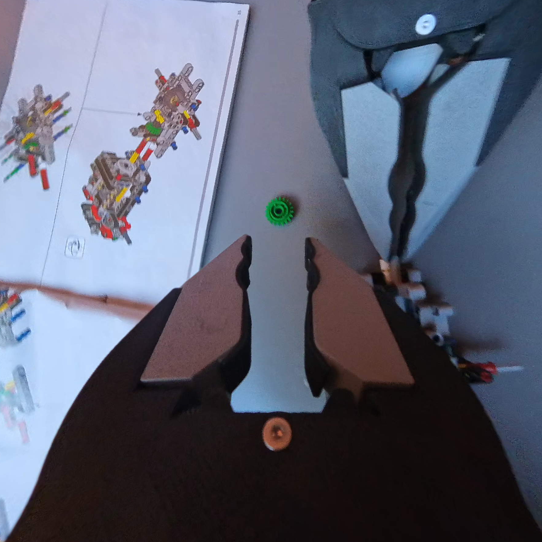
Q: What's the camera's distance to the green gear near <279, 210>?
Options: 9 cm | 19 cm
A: 19 cm
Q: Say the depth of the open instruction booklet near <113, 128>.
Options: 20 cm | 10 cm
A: 20 cm
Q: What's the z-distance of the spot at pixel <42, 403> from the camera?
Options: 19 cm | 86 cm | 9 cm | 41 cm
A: 19 cm
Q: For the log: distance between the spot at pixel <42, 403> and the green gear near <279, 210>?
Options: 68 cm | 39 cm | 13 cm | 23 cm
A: 23 cm
